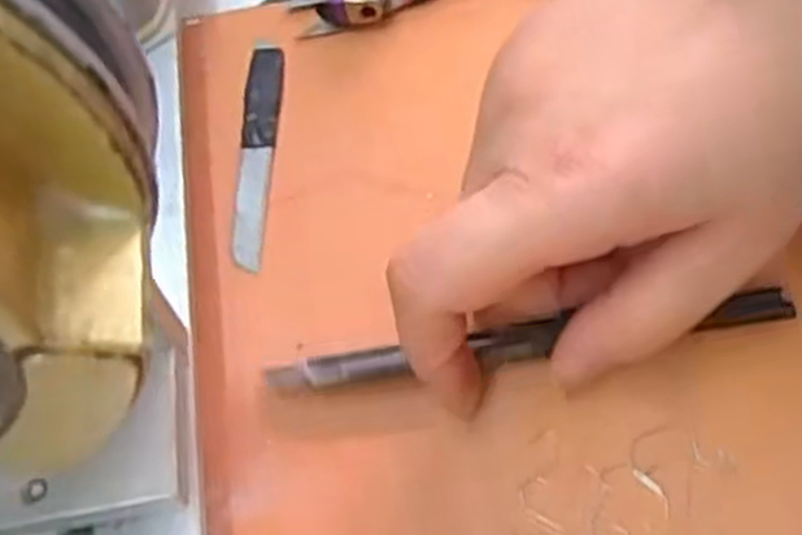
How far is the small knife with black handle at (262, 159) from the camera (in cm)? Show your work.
Edges: (269, 45), (241, 271)
Physical size ≈ 6.8 cm
Size in the image = √((269 - 241)² + (271 - 45)²) = 228 px
Focal length ≈ 1000 px
Distance from the camera = focal length · physical size / size in the image = 1000 · 6.8 / 228 = 29.8 cm
